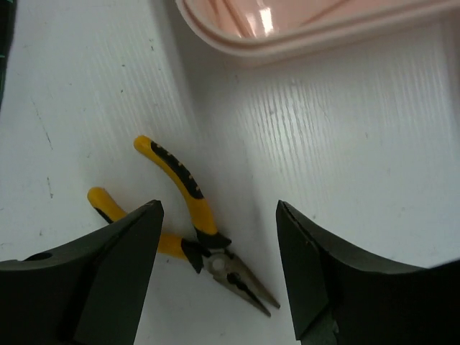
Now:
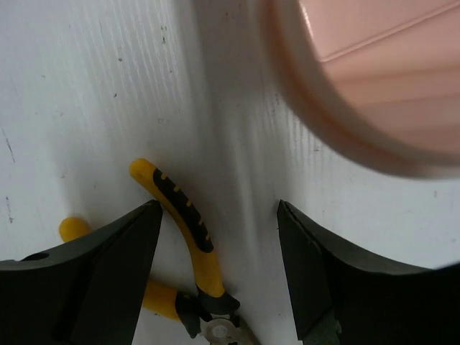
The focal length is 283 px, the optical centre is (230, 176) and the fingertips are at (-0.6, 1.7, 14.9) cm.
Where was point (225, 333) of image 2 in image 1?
[223, 265]
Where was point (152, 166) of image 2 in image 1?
[149, 139]
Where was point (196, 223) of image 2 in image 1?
[187, 177]
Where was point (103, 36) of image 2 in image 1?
[110, 50]
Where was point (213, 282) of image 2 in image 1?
[207, 223]
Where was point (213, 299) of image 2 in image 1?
[209, 236]
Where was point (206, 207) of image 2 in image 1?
[194, 165]
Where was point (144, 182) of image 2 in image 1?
[145, 149]
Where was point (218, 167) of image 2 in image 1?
[200, 133]
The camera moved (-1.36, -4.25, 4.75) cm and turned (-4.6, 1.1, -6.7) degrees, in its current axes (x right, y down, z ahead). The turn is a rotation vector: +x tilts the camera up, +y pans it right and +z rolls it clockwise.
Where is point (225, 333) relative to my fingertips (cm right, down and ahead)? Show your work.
Same point in image 1: (223, 265)
Lens distortion: small
Corrected for the turn = (223, 265) rotated by (4.6, -1.1, 6.7) degrees = (209, 239)
Shift in y = 239 - 333 = -94 px
Pixels from centre = 239 - 176 = 63 px
Depth = (focal length * move down - pixels from centre * move ahead) / shift = (283 * (-4.25) - 63 * 4.75) / (-94) = (-1202.75 - 299.25) / (-94) = -1502 / (-94) = 16.0 cm
Right of the camera = (x - centre x) * depth / focal length = (225 - 230) * 16.0 / 283 = -0.3 cm
Down from the camera = (y - centre y) * depth / focal length = (333 - 176) * 16.0 / 283 = 8.9 cm
From the fingertips = (right, down, depth) - fingertips = (-0.3, 8.9, 16.0) - (-0.6, 1.7, 14.9) = (0.3, 7.2, 1.1) cm
If I closed now, would that point be between the fingertips? no
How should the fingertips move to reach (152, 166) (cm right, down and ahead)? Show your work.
Same point in image 1: (149, 139)
Lens distortion: small
Corrected for the turn = (149, 139) rotated by (4.6, -1.1, 6.7) degrees = (148, 106)
Shift in y = 106 - 166 = -60 px
Pixels from centre = 106 - 176 = -70 px
Depth = (focal length * move down - pixels from centre * move ahead) / shift = (283 * (-4.25) - (-70) * 4.75) / (-60) = (-1202.75 - (-332.5)) / (-60) = -870.25 / (-60) = 14.5 cm
Right of the camera = (x - centre x) * depth / focal length = (152 - 230) * 14.5 / 283 = -4.0 cm
Down from the camera = (y - centre y) * depth / focal length = (166 - 176) * 14.5 / 283 = -0.5 cm
From the fingertips = (right, down, depth) - fingertips = (-4.0, -0.5, 14.5) - (-0.6, 1.7, 14.9) = (-3.4, -2.2, -0.4) cm
If I closed now, would that point be between the fingertips? maybe
